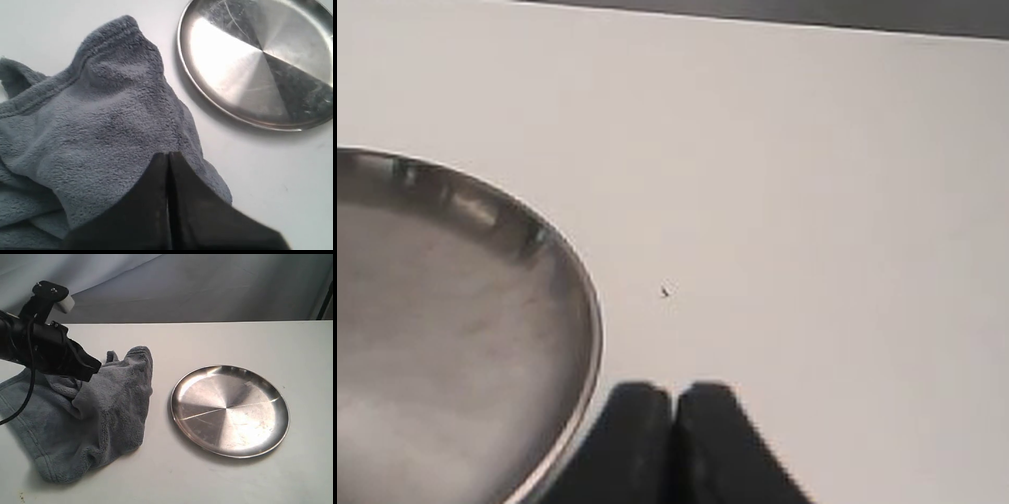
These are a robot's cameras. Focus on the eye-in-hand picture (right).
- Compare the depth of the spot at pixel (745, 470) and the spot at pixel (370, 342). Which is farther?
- the spot at pixel (370, 342)
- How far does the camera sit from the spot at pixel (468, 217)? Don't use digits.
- seventeen inches
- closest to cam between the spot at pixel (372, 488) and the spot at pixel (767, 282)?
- the spot at pixel (372, 488)
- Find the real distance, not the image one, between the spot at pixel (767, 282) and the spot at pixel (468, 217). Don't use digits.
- five inches
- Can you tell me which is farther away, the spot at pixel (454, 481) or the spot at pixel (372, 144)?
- the spot at pixel (372, 144)
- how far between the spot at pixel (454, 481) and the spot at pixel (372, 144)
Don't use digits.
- nine inches
